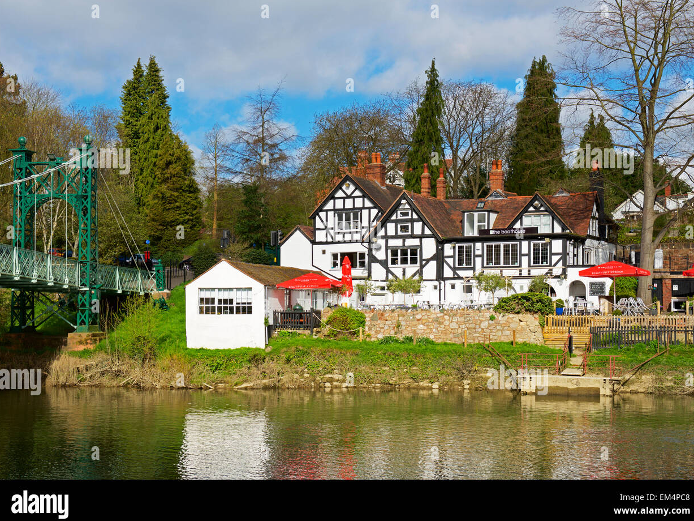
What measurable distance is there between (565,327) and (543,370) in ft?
14.1

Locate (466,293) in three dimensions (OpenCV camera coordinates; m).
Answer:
(7.18, 1.99, 45.94)

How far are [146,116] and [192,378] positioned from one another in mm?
31630

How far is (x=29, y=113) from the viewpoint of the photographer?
158ft

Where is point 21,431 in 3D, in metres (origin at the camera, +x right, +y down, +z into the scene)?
(-10.18, 5.35, 23.92)

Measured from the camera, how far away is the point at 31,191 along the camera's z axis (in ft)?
128

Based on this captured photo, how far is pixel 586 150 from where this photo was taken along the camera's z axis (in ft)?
133

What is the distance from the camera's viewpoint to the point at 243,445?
71.6 ft

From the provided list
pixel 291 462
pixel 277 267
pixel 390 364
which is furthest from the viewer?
pixel 277 267

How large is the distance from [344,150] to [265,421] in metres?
38.0

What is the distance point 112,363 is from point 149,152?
27191 millimetres

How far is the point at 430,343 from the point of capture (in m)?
35.1

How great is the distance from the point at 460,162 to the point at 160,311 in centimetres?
3283

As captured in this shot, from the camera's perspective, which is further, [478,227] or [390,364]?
[478,227]

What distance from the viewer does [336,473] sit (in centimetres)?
1848

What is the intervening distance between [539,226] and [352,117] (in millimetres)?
21877

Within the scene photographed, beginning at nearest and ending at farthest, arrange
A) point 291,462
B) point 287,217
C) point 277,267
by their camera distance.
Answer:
point 291,462, point 277,267, point 287,217

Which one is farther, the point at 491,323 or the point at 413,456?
the point at 491,323

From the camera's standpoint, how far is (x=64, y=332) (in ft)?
132

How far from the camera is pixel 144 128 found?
59339 millimetres

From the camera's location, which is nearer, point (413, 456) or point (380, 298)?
point (413, 456)

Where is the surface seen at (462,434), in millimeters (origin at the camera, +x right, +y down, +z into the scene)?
(3443, 5146, 22665)

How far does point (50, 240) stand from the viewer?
138 feet
